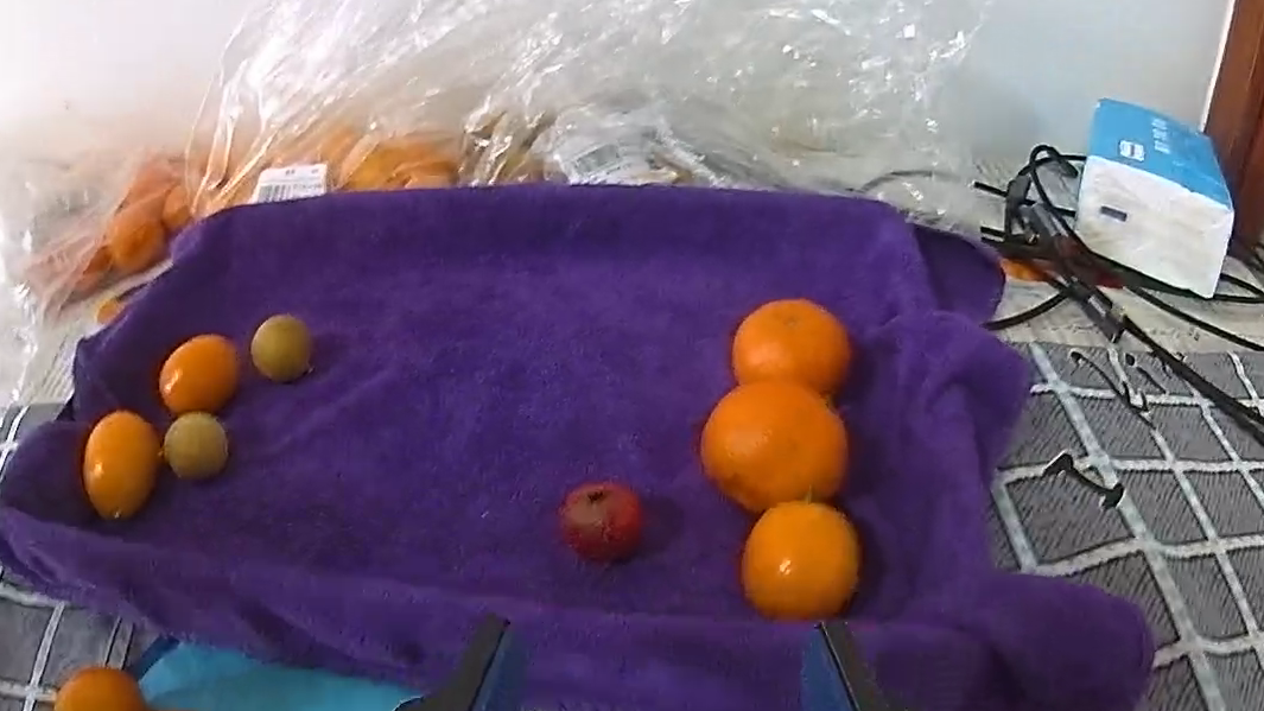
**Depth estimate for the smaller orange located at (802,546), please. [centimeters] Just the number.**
18.1

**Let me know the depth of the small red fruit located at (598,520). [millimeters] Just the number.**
199

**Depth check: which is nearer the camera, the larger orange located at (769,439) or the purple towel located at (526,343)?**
larger orange

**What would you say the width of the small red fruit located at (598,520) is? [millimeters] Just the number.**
23

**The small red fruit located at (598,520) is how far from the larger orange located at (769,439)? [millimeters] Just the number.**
51

